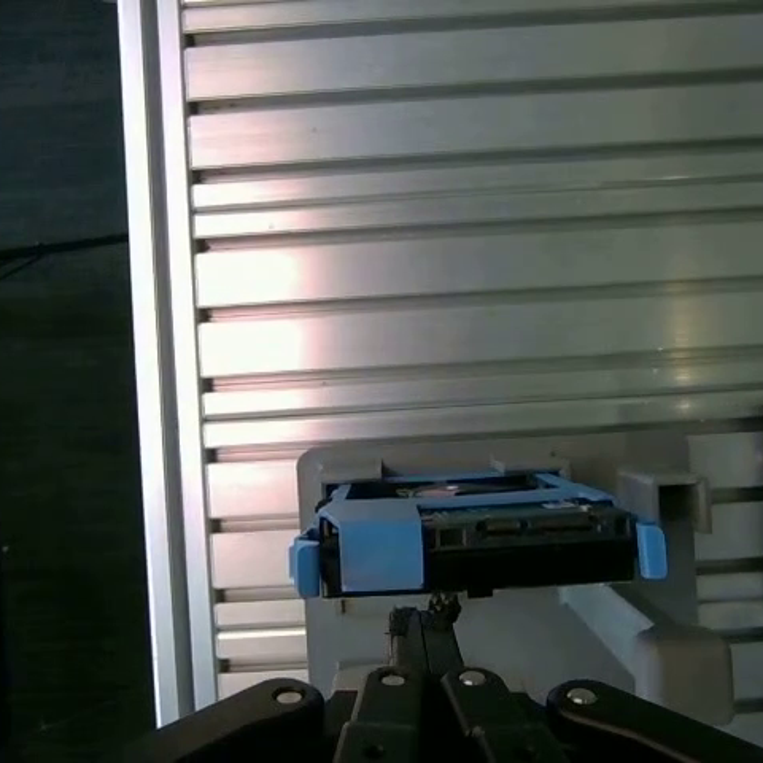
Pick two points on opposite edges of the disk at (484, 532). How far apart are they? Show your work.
True size ≈ 11.4 cm
Edges: (291, 543), (658, 524)
Size in pixels = √((658 - 291)² + (543 - 524)²) = 367 px
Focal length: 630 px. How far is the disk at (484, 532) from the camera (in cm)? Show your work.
Distance from the camera = focal length × true size / size in pixels = 630 × 11.4 / 367 = 19.6 cm
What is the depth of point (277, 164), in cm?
35.8
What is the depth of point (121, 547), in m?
1.174
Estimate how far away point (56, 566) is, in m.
1.174
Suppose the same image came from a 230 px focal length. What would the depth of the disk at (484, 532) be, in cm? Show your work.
Distance from the camera = focal length × true size / size in pixels = 230 × 11.4 / 367 = 7.1 cm
